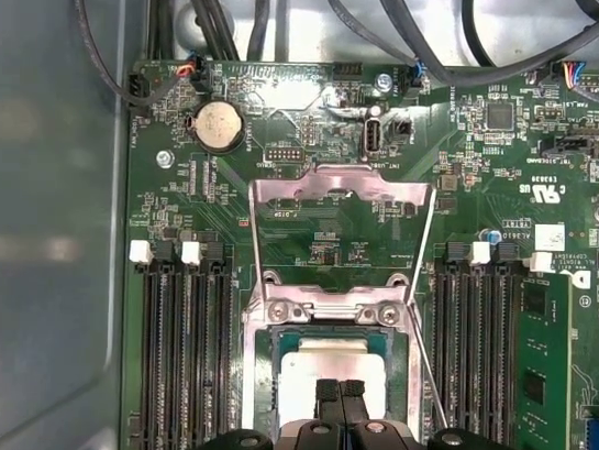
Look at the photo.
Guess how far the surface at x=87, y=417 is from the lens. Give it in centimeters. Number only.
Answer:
16.6
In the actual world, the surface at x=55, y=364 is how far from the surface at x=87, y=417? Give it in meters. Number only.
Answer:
0.033
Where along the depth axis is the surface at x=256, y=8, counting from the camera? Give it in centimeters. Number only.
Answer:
20.9
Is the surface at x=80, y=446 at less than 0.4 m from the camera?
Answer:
yep
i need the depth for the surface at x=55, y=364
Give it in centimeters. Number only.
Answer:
14.7
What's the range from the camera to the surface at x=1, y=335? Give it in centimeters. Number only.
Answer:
12.1
